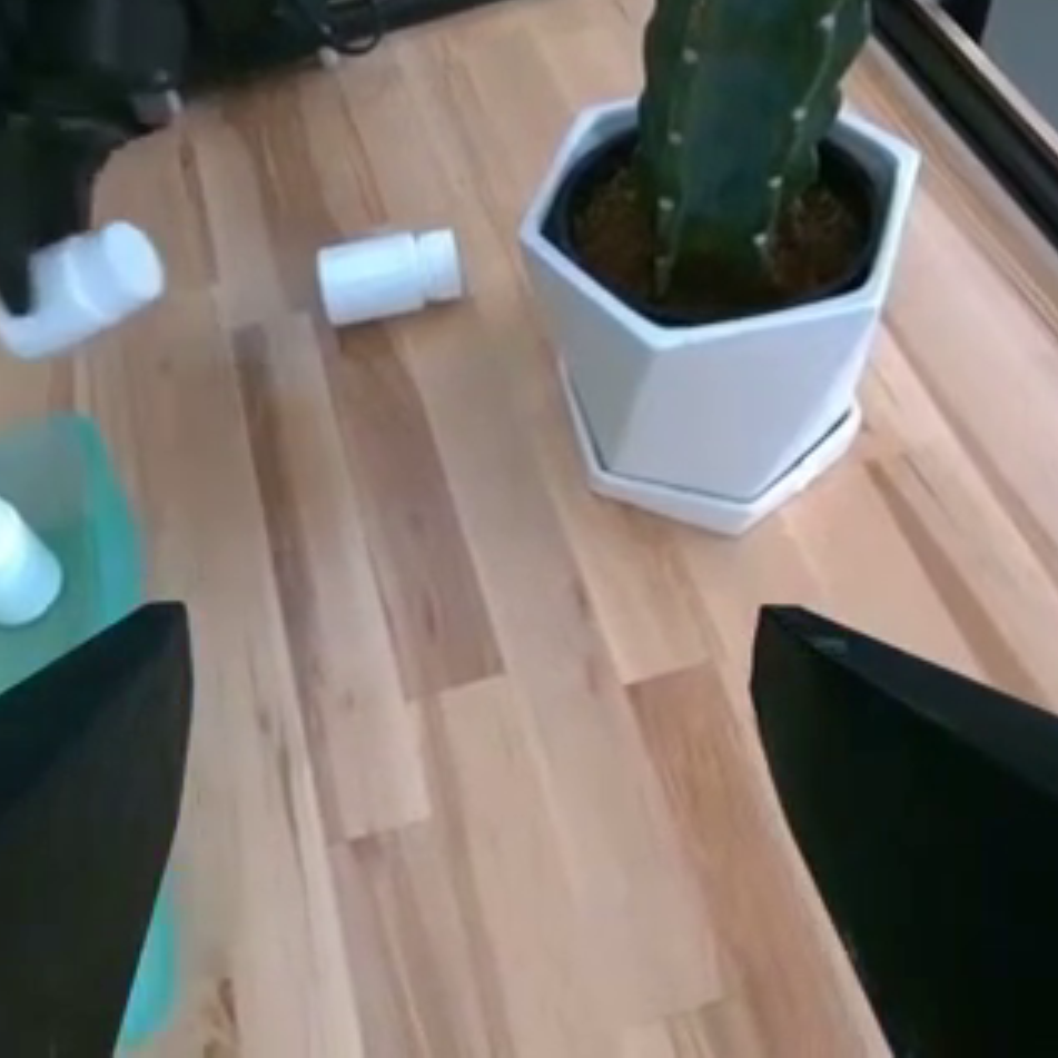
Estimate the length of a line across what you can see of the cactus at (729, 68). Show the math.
Actual size: about 5.9 cm
Endpoints: (645, 57), (837, 83)
Apparent size = sqrt((837 - 645)^2 + (83 - 57)^2) = 194 px
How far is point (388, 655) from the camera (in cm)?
46.5
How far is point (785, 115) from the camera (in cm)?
32.9
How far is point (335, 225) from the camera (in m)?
0.618
